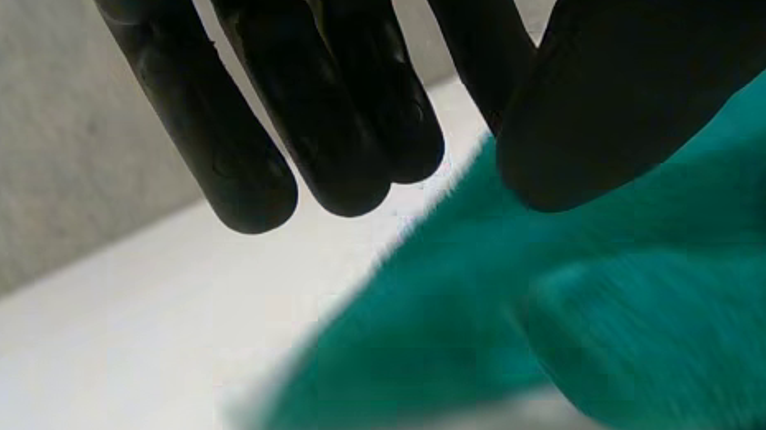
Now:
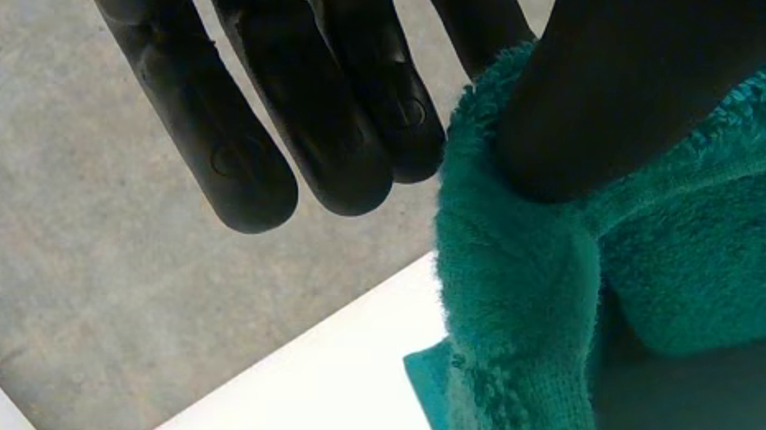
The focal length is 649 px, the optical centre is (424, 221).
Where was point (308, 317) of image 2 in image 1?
[52, 260]
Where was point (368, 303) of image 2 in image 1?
[123, 251]
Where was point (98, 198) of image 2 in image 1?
out of view
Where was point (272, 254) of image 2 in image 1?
[7, 184]
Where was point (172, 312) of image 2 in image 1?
out of view
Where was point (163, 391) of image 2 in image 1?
out of view
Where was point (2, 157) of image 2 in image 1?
out of view
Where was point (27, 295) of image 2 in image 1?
out of view
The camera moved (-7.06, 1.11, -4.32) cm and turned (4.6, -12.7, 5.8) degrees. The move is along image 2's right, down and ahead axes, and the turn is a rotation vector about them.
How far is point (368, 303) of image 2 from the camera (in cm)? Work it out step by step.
In image 1: (123, 251)
Lens distortion: small
With the camera's turn undone = (123, 251) rotated by (-4.6, 12.7, -5.8) degrees = (289, 321)
Shift in x = 289 − 368 = -79 px
Pixels from centre = 289 − 424 = -135 px
Depth = (focal length × move right − pixels from centre × move ahead) / shift = (649 × (-7.06) − (-135) × (-4.32)) / (-79) = (-4581.94 − 583.2) / (-79) = -5165.14 / (-79) = 65.4 cm
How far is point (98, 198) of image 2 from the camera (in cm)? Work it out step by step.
In image 1: out of view, so can't triangulate
Depth by eye ≈ 60.4 cm
